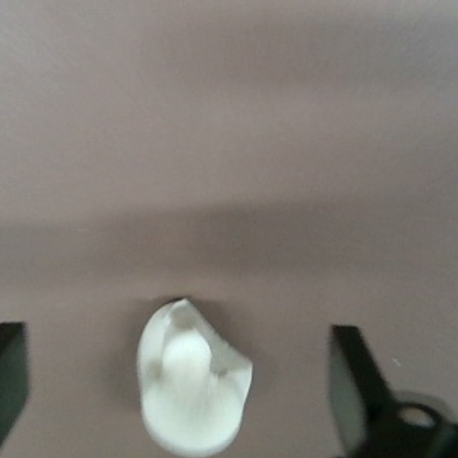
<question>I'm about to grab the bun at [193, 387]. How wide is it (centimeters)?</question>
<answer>4.7 cm.</answer>
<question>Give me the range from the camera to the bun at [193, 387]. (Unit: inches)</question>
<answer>9.3 in.</answer>
